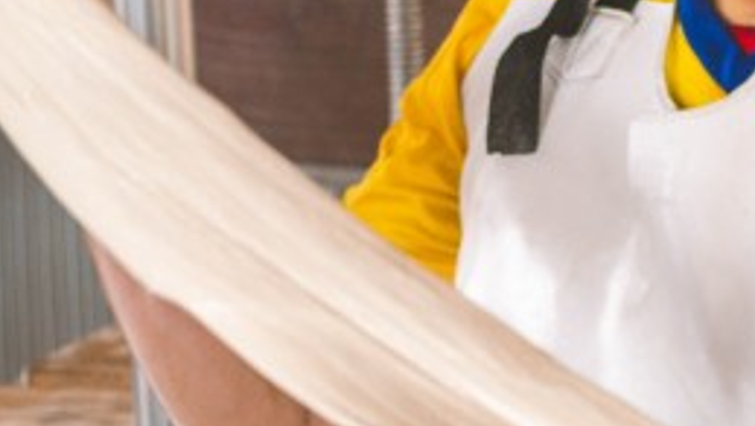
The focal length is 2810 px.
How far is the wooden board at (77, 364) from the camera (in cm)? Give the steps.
Edge pixels: (22, 378), (132, 382)
Physical span: about 11.9 cm
Apparent span = sqrt((132 - 22)^2 + (382 - 378)^2) = 110 px
Depth = focal length * physical span / apparent span = 2810 * 11.9 / 110 = 304.0 cm
